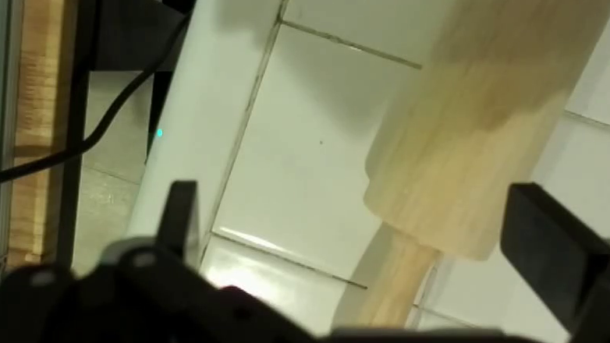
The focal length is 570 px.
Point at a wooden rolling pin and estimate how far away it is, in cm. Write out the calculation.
Location: (494, 90)
Edge pixels: (434, 42), (564, 107)
Size in the image = √((564 − 434)² + (107 − 42)²) = 145 px
Actual size ≈ 5.3 cm
Distance = focal length × actual size ÷ size in the image = 570 × 5.3 ÷ 145 = 20.8 cm
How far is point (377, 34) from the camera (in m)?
0.268
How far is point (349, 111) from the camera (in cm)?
27.3
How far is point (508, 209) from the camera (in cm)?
15.9
